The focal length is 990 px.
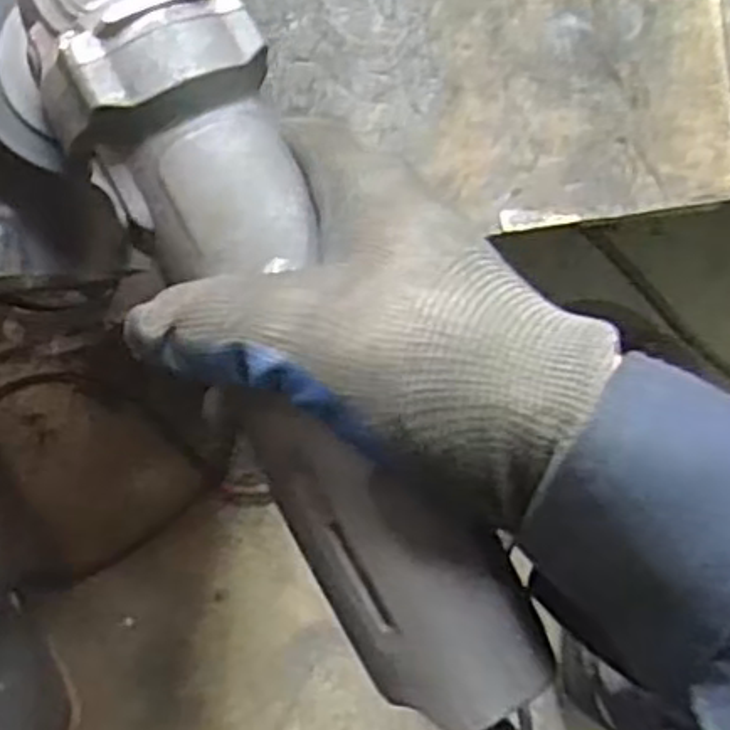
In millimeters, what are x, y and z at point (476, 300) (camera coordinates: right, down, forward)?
(28, -17, 257)

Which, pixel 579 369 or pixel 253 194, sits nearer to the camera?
pixel 579 369

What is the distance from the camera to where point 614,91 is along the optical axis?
600 millimetres

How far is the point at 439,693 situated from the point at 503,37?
441 mm

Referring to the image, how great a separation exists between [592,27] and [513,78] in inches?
2.29

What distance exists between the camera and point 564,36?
0.604 meters

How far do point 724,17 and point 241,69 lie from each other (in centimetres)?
42.3

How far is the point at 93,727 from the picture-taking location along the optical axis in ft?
2.415

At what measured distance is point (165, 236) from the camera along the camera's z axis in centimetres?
29.0

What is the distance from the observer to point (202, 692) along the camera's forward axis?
744mm

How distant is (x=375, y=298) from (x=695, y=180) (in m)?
0.405

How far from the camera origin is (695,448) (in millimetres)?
243

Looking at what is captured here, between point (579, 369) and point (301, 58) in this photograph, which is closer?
point (579, 369)

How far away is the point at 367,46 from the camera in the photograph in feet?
1.982

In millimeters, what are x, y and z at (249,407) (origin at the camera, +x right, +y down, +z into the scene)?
(-34, 12, 294)

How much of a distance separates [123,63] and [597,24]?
40.9 centimetres

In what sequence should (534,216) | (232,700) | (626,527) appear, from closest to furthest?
1. (626,527)
2. (534,216)
3. (232,700)

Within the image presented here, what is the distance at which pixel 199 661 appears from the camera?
745mm

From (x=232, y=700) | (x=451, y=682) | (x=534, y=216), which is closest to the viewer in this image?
(x=451, y=682)

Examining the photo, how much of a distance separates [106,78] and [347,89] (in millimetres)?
341

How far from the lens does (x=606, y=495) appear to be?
0.239m

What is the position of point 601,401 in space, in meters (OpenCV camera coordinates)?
(0.055, 0.007, 0.242)
